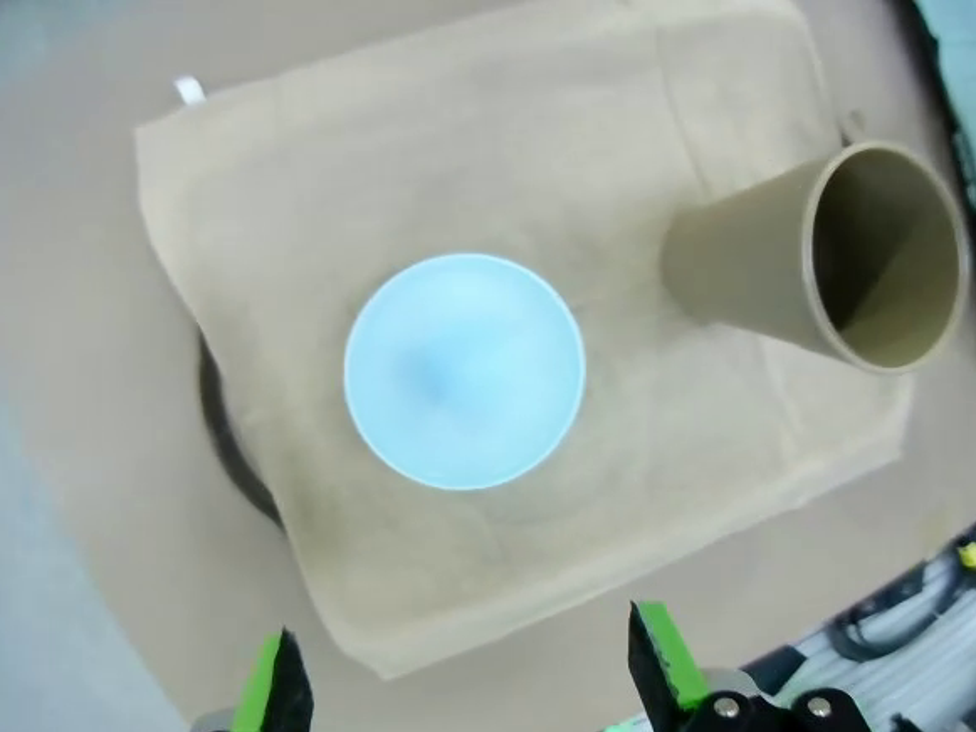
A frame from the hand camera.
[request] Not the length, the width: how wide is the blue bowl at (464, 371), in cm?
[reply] 11.6 cm
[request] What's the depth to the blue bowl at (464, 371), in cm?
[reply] 30.9 cm
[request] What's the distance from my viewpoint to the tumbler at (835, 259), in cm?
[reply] 26.7 cm
